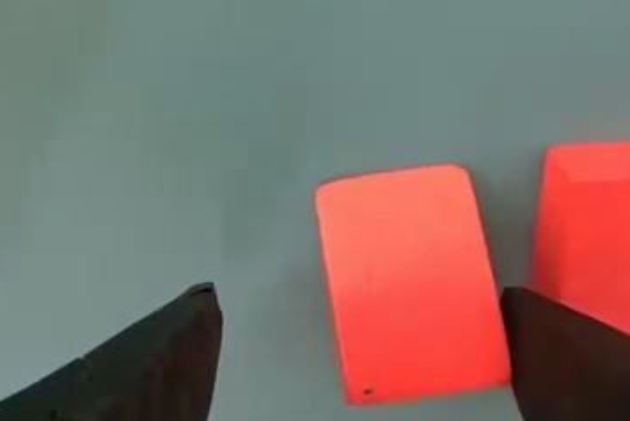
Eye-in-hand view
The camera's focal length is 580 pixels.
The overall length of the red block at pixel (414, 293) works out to 4.0cm.
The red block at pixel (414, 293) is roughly 2.8cm across.
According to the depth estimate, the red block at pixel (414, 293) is 9.8cm from the camera.
